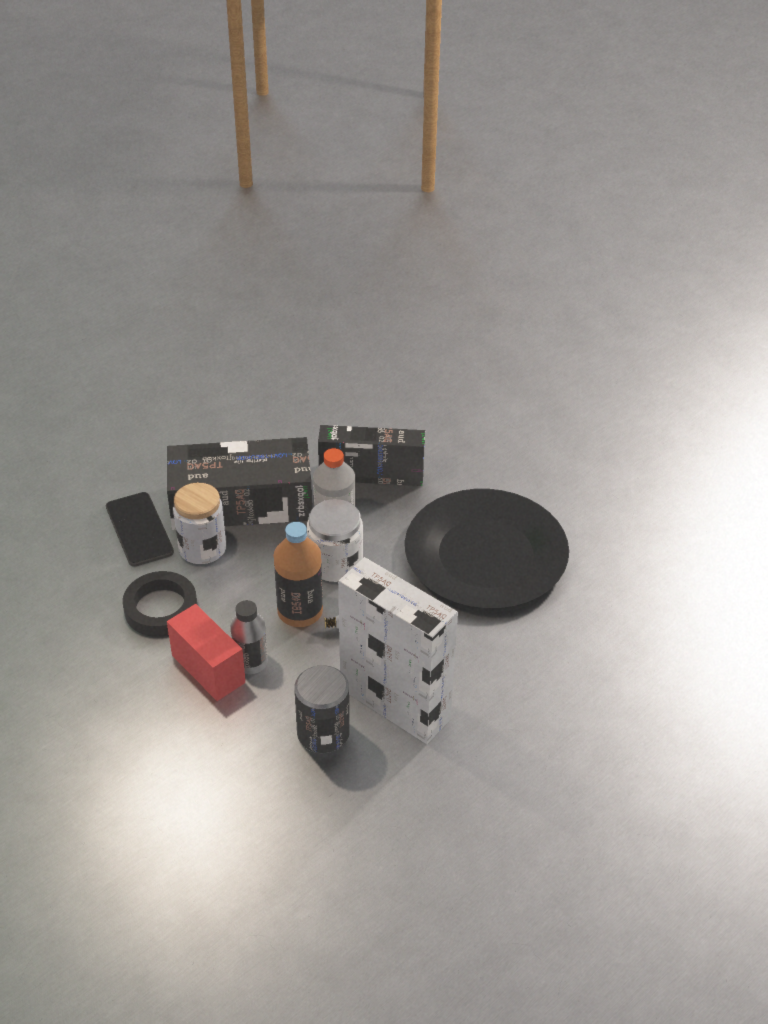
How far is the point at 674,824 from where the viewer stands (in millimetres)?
1925

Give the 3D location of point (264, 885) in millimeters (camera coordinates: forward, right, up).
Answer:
(1855, -154, -481)

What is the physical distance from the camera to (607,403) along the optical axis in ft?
8.297

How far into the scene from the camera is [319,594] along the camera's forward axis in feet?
7.017

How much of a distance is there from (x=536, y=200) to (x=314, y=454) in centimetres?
88.7

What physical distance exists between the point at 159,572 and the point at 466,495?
0.510 meters

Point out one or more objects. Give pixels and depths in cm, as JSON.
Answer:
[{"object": "can", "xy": [322, 709], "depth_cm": 192.5}, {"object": "plate", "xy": [486, 548], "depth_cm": 227.4}]

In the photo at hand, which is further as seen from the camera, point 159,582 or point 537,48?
point 537,48

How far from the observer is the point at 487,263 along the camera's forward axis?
2.821m

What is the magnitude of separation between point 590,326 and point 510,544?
59.4 centimetres

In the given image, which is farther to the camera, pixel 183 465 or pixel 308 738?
pixel 183 465

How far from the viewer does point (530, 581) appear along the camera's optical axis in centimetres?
221.8

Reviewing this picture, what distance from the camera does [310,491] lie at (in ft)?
7.456

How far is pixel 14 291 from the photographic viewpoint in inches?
108.00

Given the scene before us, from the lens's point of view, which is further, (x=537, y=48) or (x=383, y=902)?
(x=537, y=48)

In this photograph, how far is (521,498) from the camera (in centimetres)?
233.3

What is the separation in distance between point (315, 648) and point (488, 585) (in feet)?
0.952

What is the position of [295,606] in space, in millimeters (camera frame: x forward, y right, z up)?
(2129, -131, -140)
